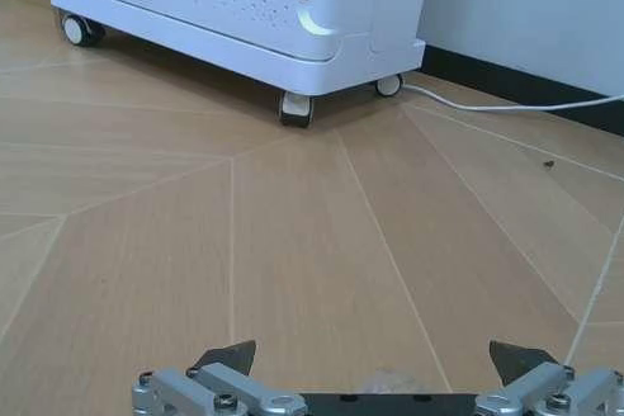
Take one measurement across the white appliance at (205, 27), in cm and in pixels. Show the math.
Real span ≈ 59.6 cm
Opposite edges: (64, 27), (416, 27)
Span in the image = 416 − 64 = 352 px
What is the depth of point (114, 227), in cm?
42.7
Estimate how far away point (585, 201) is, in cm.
63.3
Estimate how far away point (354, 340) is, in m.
0.36
